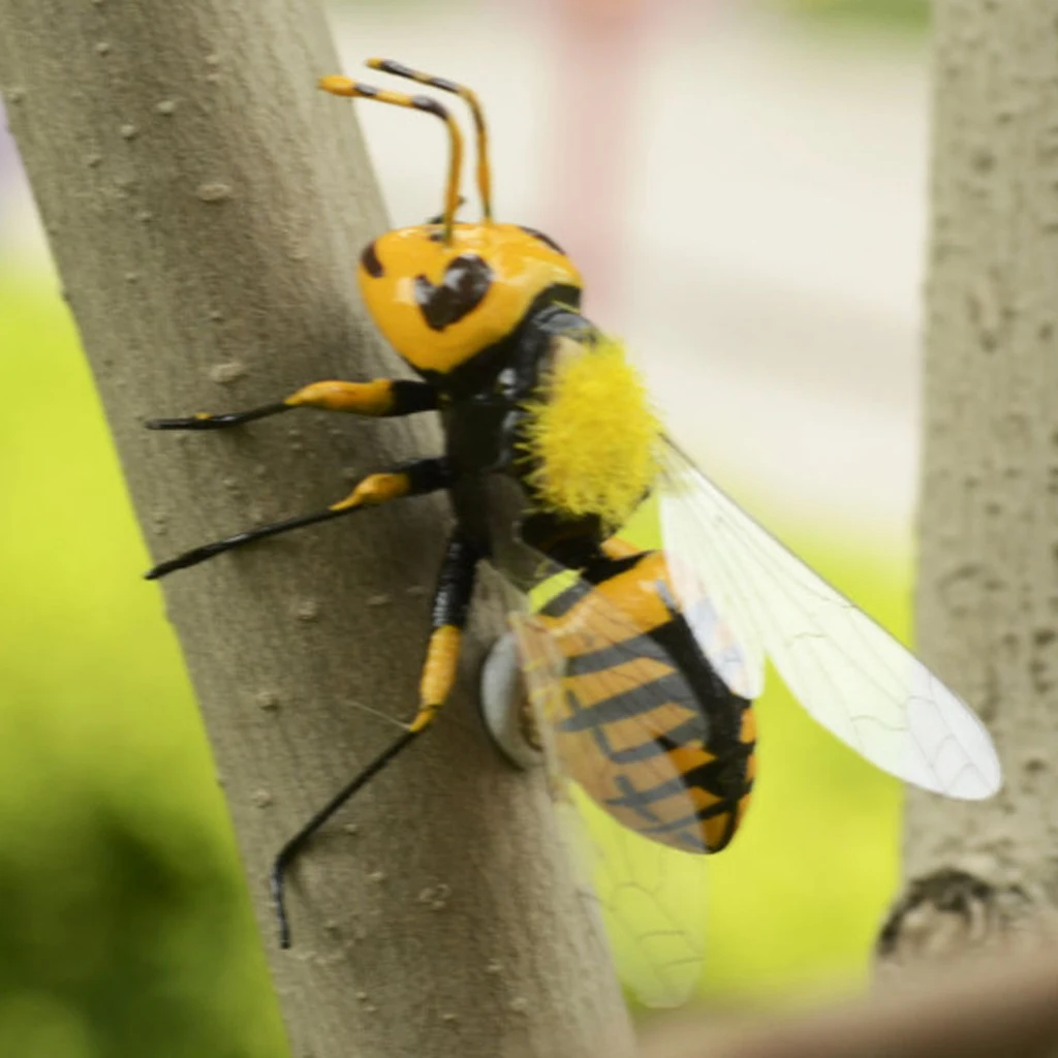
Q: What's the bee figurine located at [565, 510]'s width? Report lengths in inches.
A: About 2.5 inches
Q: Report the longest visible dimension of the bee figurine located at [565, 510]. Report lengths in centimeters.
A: About 10.5 centimeters
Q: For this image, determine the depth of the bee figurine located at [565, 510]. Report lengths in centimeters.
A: About 26.3 centimeters
